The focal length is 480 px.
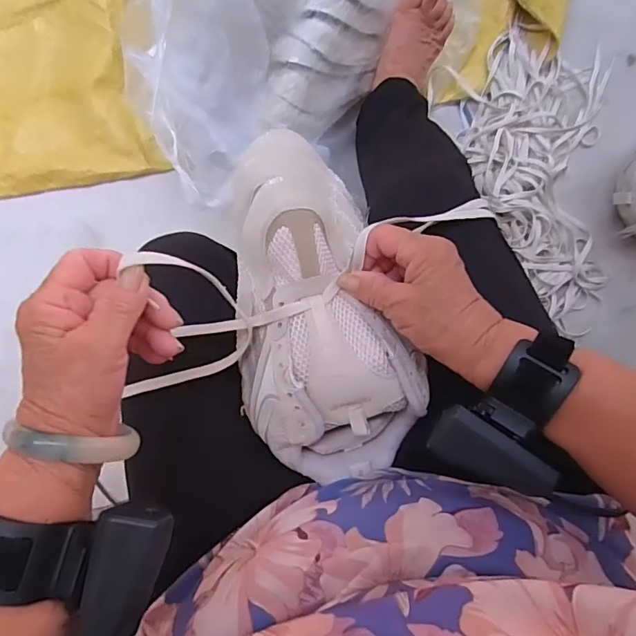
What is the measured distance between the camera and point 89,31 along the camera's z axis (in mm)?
773

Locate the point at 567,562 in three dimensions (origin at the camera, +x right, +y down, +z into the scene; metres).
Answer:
(0.140, 0.137, 0.271)

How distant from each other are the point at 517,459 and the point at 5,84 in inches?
37.21

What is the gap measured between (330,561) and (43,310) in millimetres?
205

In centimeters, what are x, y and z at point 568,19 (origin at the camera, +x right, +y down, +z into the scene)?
(38.9, -46.3, 74.8)

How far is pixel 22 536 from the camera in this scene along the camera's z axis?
227 millimetres

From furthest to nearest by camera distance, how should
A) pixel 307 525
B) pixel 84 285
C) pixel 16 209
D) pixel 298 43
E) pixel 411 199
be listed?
pixel 16 209 → pixel 298 43 → pixel 411 199 → pixel 307 525 → pixel 84 285

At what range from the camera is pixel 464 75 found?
74.3cm

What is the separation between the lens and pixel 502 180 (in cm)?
68.9

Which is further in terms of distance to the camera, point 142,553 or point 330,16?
point 330,16

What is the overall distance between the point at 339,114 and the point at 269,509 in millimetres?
558

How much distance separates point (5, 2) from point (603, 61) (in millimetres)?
996

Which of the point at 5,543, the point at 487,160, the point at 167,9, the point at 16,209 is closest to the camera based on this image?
the point at 5,543

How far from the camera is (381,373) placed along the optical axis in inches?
12.72

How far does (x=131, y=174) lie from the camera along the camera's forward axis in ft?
2.567

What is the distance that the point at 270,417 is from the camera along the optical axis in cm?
34.6

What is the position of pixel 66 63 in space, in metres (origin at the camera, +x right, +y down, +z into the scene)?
(-0.409, -0.414, 0.784)

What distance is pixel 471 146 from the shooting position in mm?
723

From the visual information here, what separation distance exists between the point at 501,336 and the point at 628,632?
0.485 ft

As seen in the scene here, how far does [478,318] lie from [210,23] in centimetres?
46.6

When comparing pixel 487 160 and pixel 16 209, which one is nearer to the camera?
pixel 487 160

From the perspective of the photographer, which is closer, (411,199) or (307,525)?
(307,525)

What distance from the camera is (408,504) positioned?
296 millimetres
